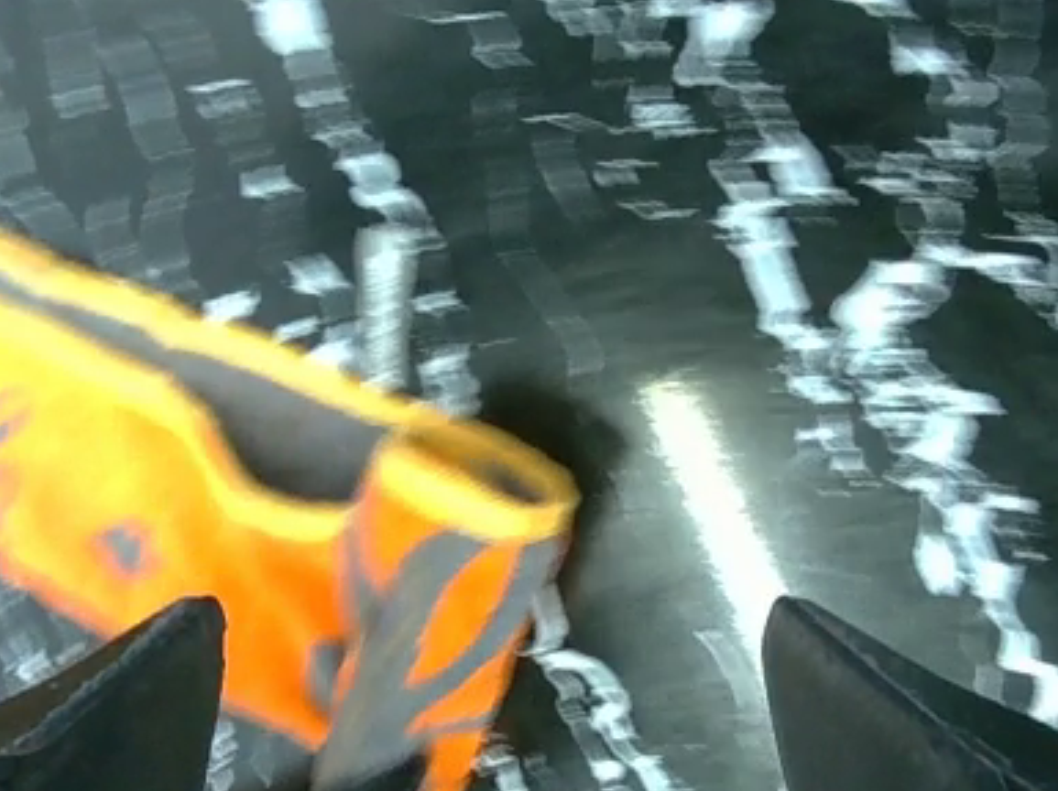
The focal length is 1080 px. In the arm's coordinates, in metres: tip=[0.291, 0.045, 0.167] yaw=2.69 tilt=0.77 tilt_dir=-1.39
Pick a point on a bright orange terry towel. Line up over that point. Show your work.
Bright orange terry towel: at (116, 449)
Going straight down, the gripper lands at: (798, 414)
Error right in the image ≈ -0.249 m
Error up in the image ≈ -0.036 m
Image right, in the arm's axes = (cos(yaw), sin(yaw)) = (cos(2.69), sin(2.69)) = (-0.900, 0.436)
Image up, in the arm's axes = (-sin(yaw), cos(yaw)) = (-0.436, -0.900)
Move = error right × image right + error up × image up = -0.249 × (-0.900, 0.436) + (-0.036) × (-0.436, -0.900) = (0.240, -0.076) m
Target = tip + move = (0.291, 0.045) + (0.240, -0.076) = (0.531, -0.031) m
Distance to move = √(0.240² + (-0.076)²) = 0.252 m
Lined up before the move (within 0.02 m)? 0.252 ≥ 0.02, so no
